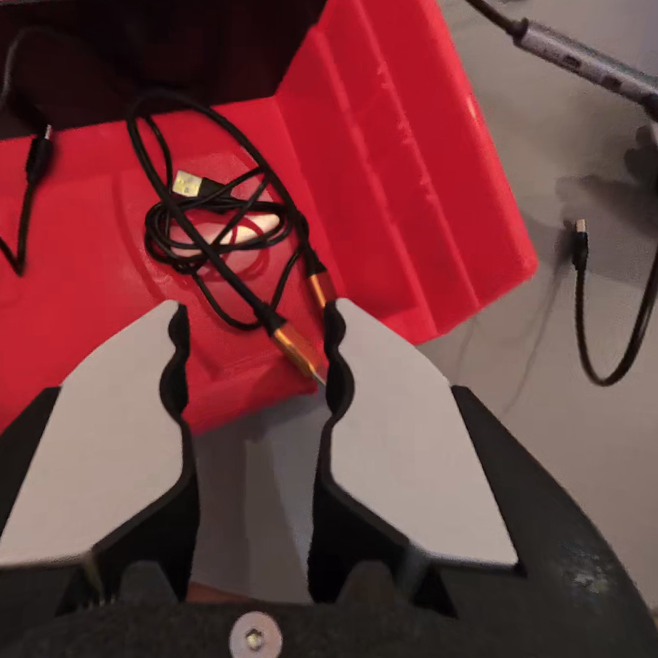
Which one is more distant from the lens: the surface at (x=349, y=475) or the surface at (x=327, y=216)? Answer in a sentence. Of the surface at (x=349, y=475) and the surface at (x=327, y=216), the camera is farther from the surface at (x=327, y=216).
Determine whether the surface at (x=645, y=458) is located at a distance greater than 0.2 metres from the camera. Yes.
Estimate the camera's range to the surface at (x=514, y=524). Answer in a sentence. The distance between the lens and the surface at (x=514, y=524) is 0.070 metres.
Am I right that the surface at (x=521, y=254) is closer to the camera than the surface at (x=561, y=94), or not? Yes.
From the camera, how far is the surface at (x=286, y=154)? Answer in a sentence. In camera coordinates, the surface at (x=286, y=154) has a depth of 0.238 metres.
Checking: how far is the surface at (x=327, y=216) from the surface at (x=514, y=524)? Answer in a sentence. In the real scene, the surface at (x=327, y=216) and the surface at (x=514, y=524) are separated by 0.188 metres, point to point.
